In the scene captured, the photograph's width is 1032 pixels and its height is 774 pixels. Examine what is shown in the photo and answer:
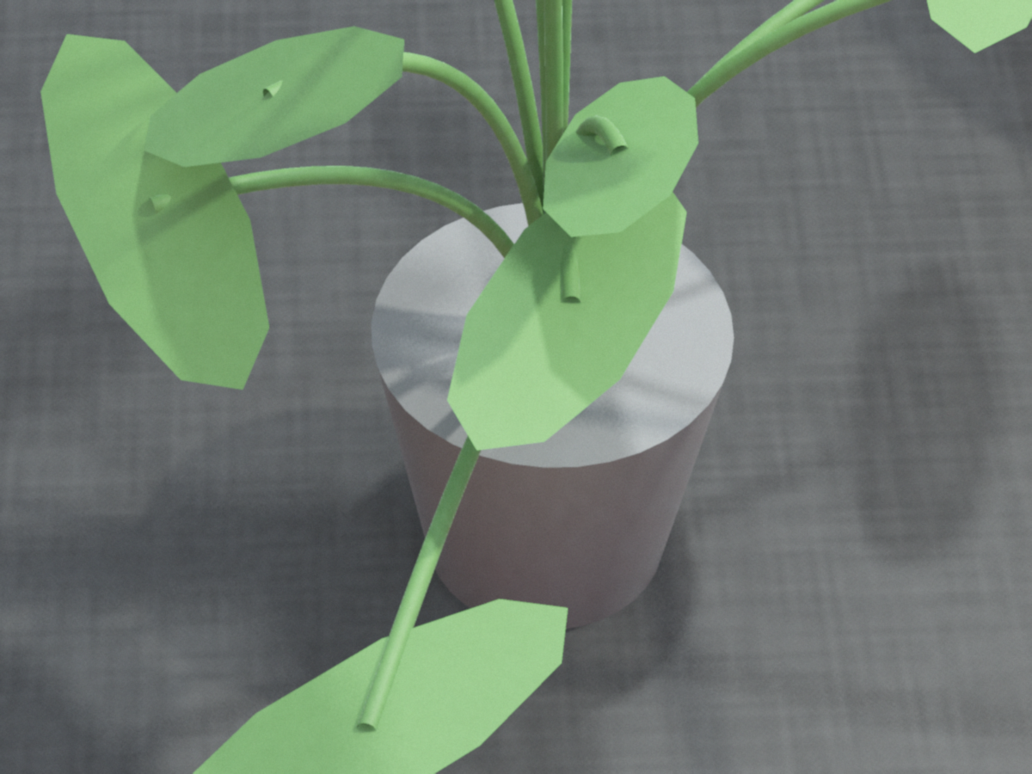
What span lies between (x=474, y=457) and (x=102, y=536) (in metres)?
0.18

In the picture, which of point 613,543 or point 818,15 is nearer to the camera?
point 818,15

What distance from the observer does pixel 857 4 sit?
0.69 metres

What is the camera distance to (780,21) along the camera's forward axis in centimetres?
74.5

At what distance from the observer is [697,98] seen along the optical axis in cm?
71.5

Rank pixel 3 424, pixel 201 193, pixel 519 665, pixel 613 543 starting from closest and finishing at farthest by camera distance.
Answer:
pixel 519 665 < pixel 201 193 < pixel 613 543 < pixel 3 424

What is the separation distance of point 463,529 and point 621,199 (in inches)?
6.11

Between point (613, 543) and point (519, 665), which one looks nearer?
point (519, 665)

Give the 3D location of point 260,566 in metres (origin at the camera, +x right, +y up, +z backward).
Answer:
(-0.065, -0.046, -0.829)

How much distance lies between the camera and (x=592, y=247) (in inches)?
27.21

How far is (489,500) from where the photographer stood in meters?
0.77

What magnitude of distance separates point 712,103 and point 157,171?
0.29m

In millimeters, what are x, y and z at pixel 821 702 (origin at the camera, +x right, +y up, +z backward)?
(76, -78, -803)

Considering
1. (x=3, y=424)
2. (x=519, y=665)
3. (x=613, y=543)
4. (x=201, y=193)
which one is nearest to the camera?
(x=519, y=665)

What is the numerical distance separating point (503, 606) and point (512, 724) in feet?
0.48

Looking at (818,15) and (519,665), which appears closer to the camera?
(519,665)

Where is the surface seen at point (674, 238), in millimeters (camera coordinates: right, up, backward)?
(34, 32, -697)

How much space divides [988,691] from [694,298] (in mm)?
124

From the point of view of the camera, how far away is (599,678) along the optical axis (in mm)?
807

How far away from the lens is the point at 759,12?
3.196ft

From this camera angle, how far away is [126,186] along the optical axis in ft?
2.28

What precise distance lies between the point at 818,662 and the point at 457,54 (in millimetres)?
242

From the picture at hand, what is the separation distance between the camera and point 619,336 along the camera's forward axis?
674mm
